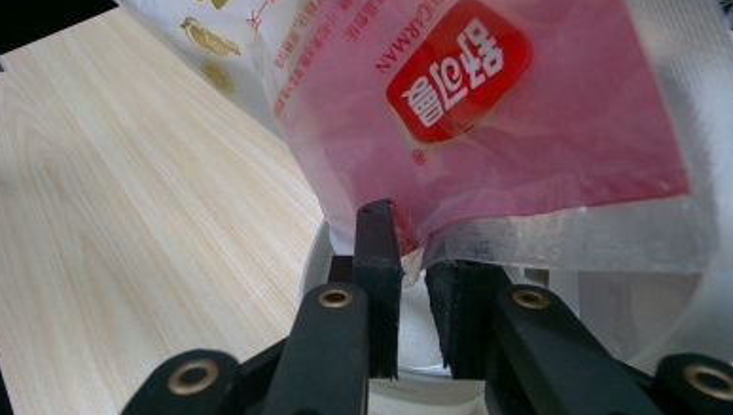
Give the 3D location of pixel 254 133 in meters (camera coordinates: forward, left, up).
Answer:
(0.342, 0.092, 0.061)

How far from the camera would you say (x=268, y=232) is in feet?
0.930

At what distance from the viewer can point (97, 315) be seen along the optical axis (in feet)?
0.846

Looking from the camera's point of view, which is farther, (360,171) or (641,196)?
(360,171)

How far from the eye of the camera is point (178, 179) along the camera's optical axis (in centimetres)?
32.0

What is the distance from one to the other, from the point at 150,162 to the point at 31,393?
17.3 centimetres

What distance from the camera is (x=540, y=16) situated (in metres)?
0.062

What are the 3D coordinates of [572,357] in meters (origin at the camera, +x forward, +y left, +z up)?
(0.057, -0.029, -0.021)

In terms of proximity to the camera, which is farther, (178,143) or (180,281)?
(178,143)

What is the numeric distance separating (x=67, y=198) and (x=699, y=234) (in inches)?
14.98

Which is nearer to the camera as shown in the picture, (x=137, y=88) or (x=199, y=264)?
(x=199, y=264)

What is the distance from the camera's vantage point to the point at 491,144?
7.6 cm

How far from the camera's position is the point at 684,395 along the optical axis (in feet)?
0.164

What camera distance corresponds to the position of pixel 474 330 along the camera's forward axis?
79 millimetres

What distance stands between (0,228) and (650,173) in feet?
1.305

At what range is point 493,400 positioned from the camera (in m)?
0.074

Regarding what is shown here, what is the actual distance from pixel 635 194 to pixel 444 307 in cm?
4.0
